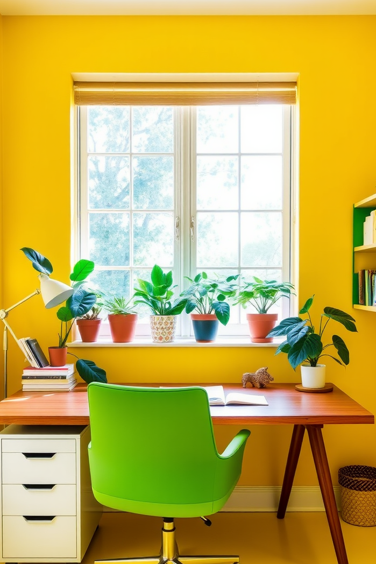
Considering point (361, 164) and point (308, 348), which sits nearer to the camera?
point (308, 348)

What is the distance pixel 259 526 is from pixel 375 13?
2801mm

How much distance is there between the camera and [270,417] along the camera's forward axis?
2158 millimetres

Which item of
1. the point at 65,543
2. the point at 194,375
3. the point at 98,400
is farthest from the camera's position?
the point at 194,375

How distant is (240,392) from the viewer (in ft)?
8.71

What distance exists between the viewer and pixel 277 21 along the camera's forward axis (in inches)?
120

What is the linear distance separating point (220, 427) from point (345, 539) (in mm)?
845

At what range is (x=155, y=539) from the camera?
8.53ft

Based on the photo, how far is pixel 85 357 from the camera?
2998 mm

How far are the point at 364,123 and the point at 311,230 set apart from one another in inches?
25.5

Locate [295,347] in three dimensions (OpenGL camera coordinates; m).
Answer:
(0.51, -0.31, -2.53)

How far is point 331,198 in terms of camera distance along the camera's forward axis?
9.85 ft

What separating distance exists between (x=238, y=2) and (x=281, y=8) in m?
0.24

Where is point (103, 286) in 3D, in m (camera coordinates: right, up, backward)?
(-0.49, -0.03, -3.17)

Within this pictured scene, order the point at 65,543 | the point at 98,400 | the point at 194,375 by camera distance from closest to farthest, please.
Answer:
1. the point at 98,400
2. the point at 65,543
3. the point at 194,375

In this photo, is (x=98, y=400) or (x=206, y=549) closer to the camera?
(x=98, y=400)

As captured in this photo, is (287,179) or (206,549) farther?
(287,179)

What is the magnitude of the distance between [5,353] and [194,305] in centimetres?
100

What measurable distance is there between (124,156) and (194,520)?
2077mm

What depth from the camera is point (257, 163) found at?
10.5 ft

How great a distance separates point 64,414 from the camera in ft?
7.34

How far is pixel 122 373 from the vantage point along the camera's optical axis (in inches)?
118

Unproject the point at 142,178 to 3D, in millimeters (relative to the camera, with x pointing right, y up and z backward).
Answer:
(-259, 593, -3206)
